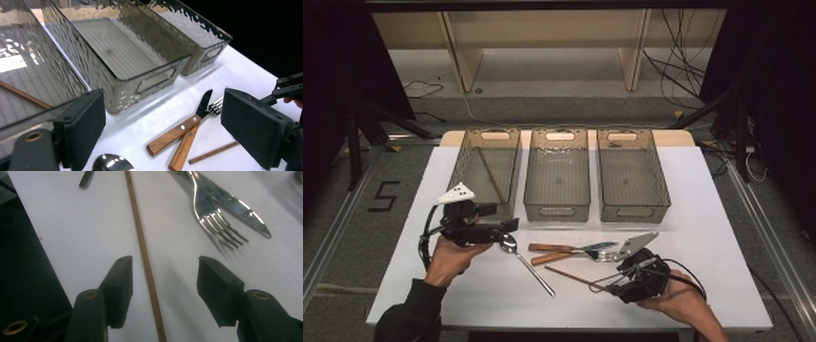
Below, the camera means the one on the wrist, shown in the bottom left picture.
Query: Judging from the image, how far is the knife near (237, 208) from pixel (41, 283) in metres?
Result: 0.199
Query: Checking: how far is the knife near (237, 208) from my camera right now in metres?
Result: 0.147
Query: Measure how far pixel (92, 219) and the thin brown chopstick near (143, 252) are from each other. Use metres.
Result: 0.063
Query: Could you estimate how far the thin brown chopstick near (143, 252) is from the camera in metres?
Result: 0.144
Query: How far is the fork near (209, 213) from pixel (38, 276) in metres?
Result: 0.174
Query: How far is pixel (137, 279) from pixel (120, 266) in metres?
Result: 0.054
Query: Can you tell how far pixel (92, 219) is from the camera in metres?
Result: 0.156
